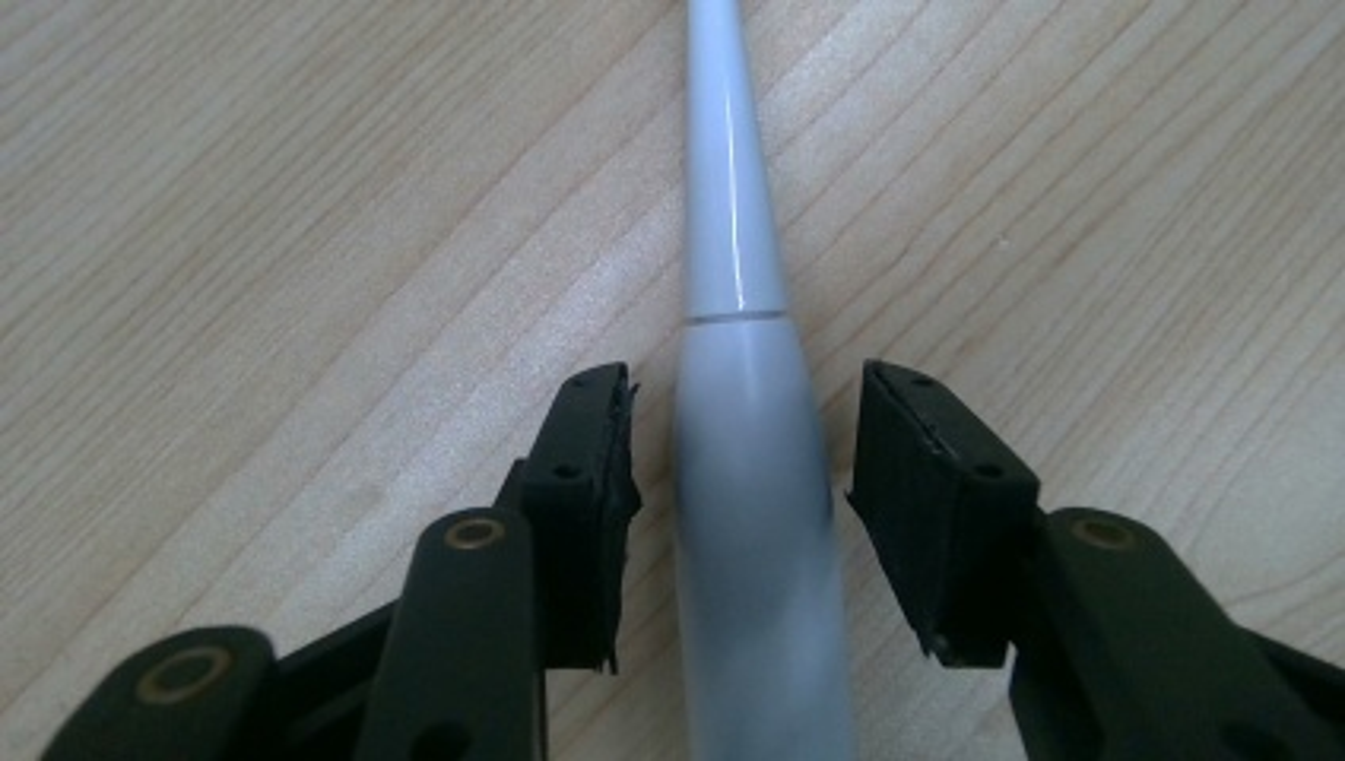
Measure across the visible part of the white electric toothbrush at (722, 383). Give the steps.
True size ≈ 1.8 cm
Edges: (677, 387), (807, 377)
Size in pixels = √((807 − 677)² + (387 − 377)²) = 130 px
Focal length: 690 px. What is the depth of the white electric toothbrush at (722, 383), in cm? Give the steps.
Depth = focal length × true size / size in pixels = 690 × 1.8 / 130 = 9.6 cm
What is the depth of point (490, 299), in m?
0.117
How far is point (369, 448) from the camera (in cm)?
11.8
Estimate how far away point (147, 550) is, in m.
0.119
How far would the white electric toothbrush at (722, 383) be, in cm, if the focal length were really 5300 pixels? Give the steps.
Depth = focal length × true size / size in pixels = 5300 × 1.8 / 130 = 73.4 cm
